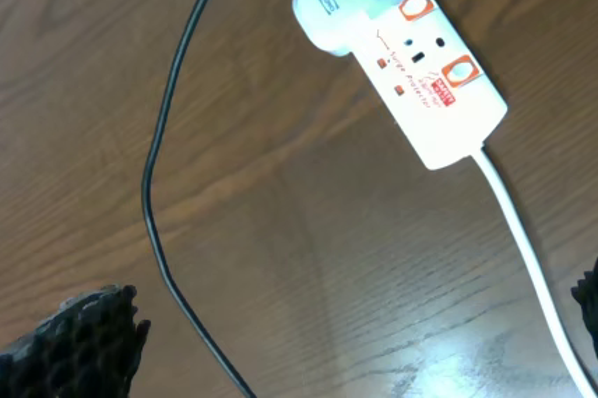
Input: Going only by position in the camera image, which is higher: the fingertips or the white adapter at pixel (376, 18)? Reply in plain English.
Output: In the camera image, the white adapter at pixel (376, 18) appears higher than the fingertips.
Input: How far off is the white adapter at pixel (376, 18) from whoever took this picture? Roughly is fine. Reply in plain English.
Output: 0.29 m or so.
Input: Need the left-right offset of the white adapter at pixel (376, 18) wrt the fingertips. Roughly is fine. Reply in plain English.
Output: Looks like 0.02 m to the right.
